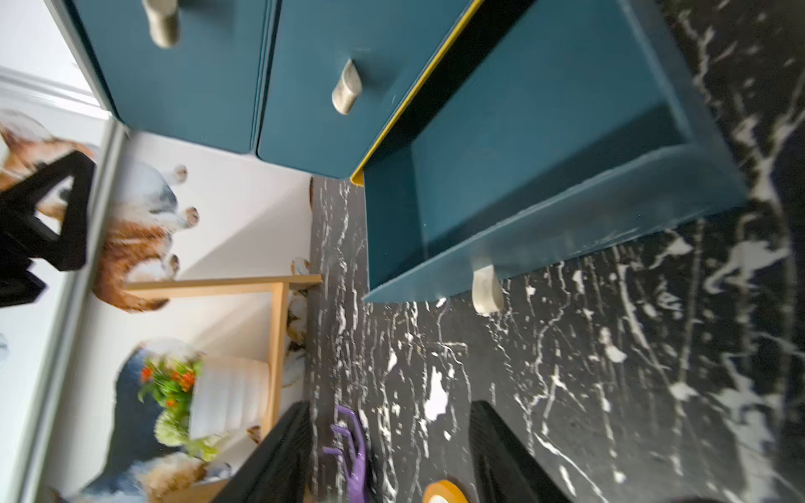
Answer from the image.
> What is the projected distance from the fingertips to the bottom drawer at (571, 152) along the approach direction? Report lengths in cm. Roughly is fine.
10 centimetres
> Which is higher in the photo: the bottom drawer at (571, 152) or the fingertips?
The bottom drawer at (571, 152)
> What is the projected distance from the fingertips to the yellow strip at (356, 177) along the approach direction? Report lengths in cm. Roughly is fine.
18 centimetres
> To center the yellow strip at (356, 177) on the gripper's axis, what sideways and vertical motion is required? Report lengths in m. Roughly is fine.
Left: 0.03 metres, then up: 0.04 metres
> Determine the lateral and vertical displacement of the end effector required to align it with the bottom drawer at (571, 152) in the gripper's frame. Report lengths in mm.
Right: 96 millimetres, then up: 66 millimetres
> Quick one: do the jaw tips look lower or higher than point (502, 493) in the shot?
Higher
